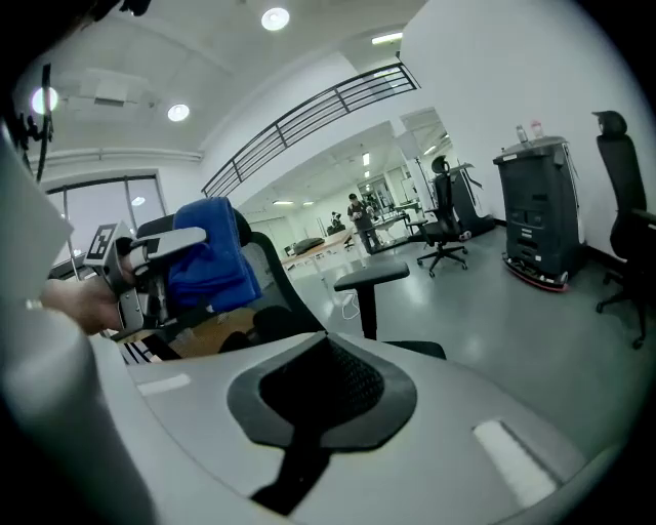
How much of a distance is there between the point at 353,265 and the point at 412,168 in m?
2.217

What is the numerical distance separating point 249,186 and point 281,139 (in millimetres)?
1350

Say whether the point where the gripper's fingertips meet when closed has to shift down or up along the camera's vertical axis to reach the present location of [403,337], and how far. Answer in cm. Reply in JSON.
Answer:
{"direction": "down", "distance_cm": 59.1}

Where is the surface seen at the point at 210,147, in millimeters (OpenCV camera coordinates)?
(-3593, -3336, 3472)

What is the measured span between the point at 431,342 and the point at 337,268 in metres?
3.059

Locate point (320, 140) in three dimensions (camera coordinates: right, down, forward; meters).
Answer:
(-0.154, -2.324, 2.709)

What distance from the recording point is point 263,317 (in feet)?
1.479

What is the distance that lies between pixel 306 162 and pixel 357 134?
3.859ft

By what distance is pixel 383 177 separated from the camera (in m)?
5.712

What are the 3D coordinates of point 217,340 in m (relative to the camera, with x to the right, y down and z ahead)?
(-0.309, 0.239, 0.349)

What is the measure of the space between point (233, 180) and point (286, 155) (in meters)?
1.714

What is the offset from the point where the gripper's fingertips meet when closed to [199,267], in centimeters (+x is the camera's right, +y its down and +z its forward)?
(-15.1, -3.9, 5.1)

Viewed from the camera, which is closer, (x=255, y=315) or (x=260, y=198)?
(x=255, y=315)

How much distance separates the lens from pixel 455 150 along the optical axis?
198.4 cm

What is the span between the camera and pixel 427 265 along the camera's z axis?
1.833 m

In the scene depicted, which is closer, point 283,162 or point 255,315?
point 255,315

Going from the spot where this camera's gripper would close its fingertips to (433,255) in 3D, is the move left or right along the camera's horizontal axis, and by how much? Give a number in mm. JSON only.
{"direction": "right", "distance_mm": 1336}

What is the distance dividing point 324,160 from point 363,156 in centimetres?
121.1

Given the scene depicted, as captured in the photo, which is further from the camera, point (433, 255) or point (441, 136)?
point (441, 136)

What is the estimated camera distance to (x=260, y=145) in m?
3.095

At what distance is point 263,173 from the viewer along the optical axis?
10.618 ft

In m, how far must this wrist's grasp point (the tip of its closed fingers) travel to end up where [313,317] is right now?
0.475

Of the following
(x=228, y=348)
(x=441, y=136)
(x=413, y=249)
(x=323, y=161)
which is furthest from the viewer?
(x=441, y=136)

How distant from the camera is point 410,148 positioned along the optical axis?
5.950 feet

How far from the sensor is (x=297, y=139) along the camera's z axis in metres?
2.834

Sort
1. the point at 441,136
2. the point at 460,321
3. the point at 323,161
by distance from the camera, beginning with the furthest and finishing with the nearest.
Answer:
the point at 441,136 → the point at 323,161 → the point at 460,321

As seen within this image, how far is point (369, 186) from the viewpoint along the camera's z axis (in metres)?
5.990
